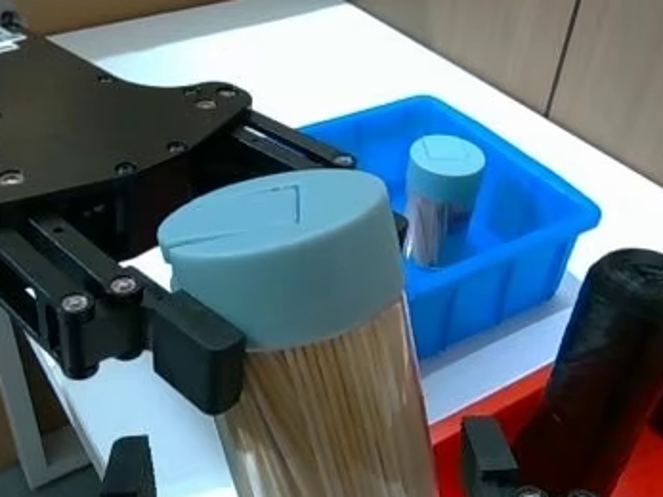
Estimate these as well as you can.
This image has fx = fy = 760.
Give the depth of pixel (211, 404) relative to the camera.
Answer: 143 mm
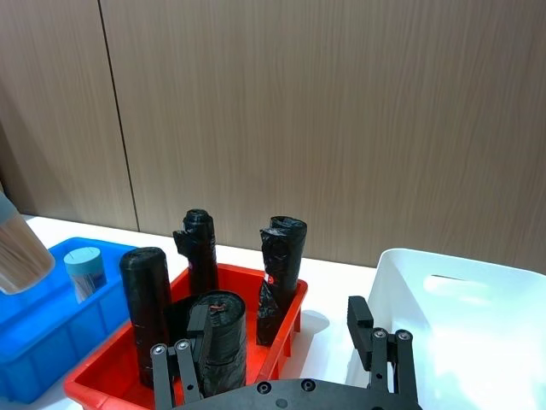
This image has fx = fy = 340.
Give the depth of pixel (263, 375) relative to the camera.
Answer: 316 mm
